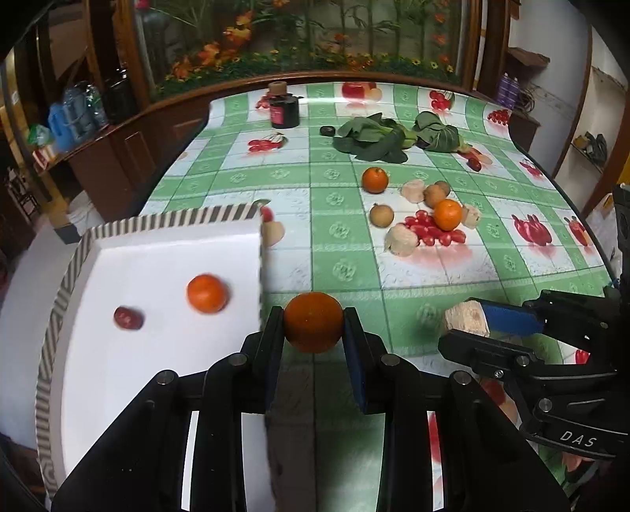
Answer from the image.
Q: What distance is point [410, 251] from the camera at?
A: 22 cm, roughly.
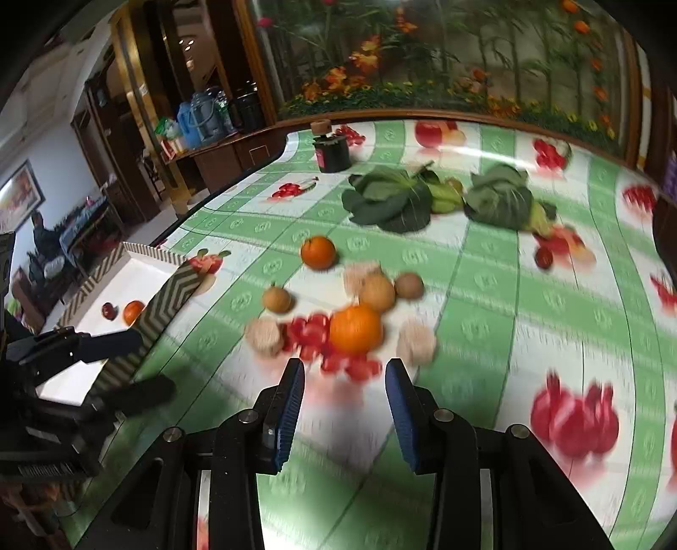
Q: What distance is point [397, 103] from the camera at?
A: 90 cm, roughly.
